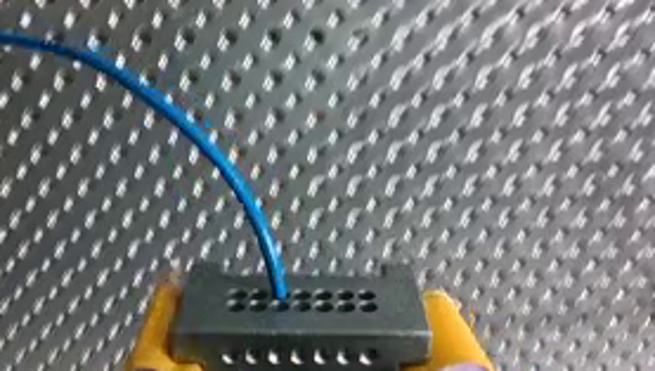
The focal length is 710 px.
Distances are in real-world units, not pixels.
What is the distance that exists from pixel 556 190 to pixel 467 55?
0.296 ft

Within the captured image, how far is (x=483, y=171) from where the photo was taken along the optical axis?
0.366 m

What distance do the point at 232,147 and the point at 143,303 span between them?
0.380 ft

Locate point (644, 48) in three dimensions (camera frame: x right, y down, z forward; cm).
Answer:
(14.6, -6.3, 33.9)

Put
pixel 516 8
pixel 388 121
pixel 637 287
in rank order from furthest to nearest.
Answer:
pixel 637 287, pixel 388 121, pixel 516 8

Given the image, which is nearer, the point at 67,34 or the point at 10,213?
the point at 67,34

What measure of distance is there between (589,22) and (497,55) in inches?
1.64

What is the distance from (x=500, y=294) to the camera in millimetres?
405

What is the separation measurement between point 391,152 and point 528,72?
0.074 m

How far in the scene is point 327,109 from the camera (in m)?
0.347

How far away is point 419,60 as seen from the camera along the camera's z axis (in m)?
0.335

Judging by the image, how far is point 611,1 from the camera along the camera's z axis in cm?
32.5

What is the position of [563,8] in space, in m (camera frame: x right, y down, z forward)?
(0.106, -0.080, 0.329)

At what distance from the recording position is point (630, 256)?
39.3 cm

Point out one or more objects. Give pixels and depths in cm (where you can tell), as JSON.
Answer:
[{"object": "perforated table", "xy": [500, 79], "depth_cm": 34.2}, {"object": "blue cable", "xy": [145, 98]}, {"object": "grey connector", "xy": [299, 317]}]

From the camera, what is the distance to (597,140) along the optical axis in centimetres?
35.8

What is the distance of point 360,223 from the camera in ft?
1.245

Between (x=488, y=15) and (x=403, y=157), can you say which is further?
(x=403, y=157)
